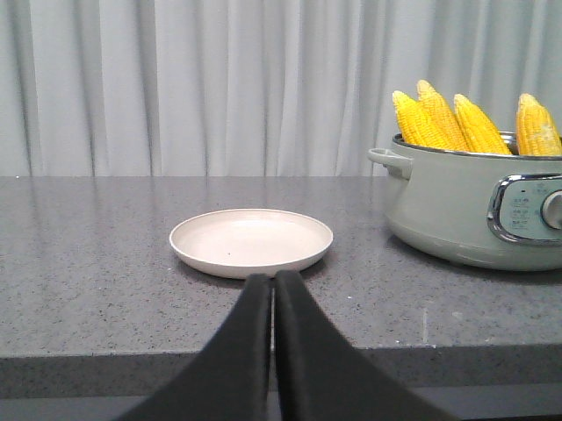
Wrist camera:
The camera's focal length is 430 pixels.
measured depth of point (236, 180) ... 926 millimeters
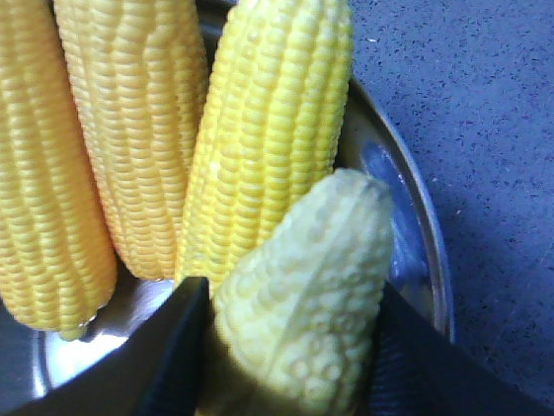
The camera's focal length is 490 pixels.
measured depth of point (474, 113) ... 313 millimeters
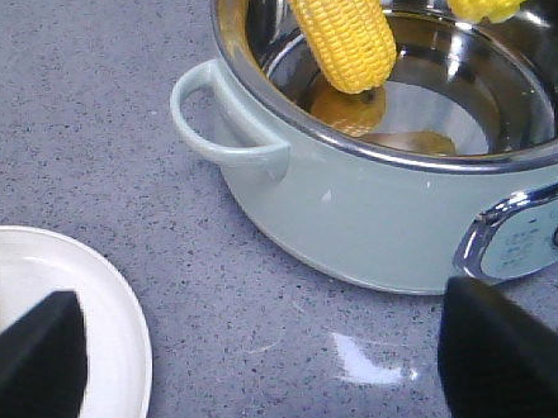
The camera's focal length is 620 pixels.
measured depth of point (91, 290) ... 371 millimeters
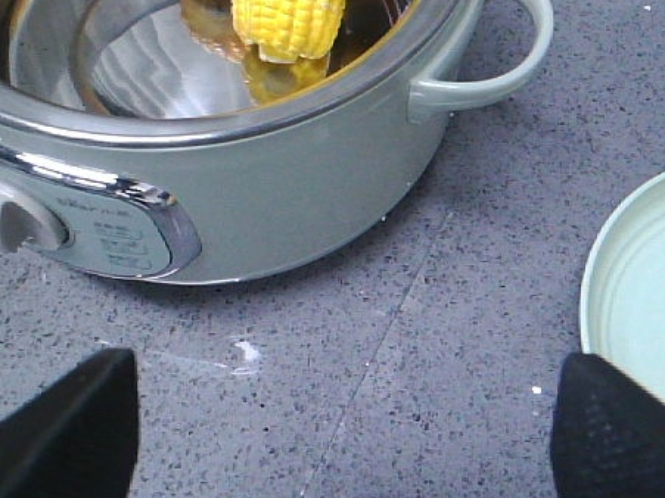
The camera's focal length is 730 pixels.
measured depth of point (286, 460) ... 325 millimeters
